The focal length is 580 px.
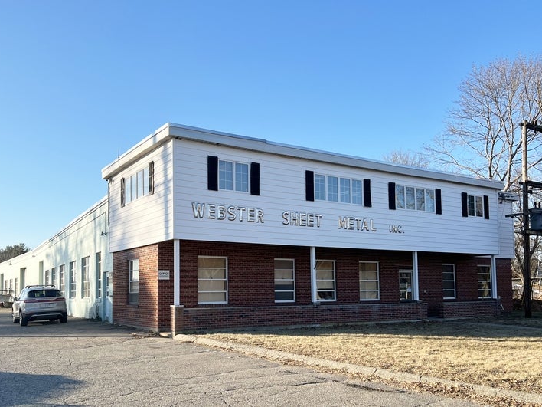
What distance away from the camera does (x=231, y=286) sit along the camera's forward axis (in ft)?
67.7

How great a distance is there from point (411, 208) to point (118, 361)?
15567mm

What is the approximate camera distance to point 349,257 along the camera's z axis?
24.1m

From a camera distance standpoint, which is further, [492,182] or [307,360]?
[492,182]

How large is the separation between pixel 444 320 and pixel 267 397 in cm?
1712

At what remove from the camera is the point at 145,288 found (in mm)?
20062

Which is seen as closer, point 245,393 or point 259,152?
point 245,393

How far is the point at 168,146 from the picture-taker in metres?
18.9

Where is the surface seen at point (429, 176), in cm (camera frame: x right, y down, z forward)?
(682, -116, 2516)

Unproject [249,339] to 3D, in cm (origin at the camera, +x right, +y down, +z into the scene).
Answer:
(-59, 366, 1577)

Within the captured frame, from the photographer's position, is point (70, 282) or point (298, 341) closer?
point (298, 341)

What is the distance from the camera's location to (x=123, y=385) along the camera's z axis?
959 centimetres

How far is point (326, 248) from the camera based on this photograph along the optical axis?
76.6 ft

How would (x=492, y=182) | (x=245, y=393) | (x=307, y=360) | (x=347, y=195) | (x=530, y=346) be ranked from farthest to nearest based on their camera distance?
(x=492, y=182)
(x=347, y=195)
(x=530, y=346)
(x=307, y=360)
(x=245, y=393)

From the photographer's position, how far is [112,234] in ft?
76.8

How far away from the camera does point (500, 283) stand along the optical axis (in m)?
29.7

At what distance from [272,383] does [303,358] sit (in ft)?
8.31

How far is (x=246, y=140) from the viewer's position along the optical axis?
19906 millimetres

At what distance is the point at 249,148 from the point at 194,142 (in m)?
2.01

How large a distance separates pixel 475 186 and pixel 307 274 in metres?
9.98

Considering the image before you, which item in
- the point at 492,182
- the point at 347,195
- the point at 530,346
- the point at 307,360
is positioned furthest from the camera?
the point at 492,182

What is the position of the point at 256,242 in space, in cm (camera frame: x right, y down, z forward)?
(-49, 134, 2005)

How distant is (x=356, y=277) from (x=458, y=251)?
208 inches
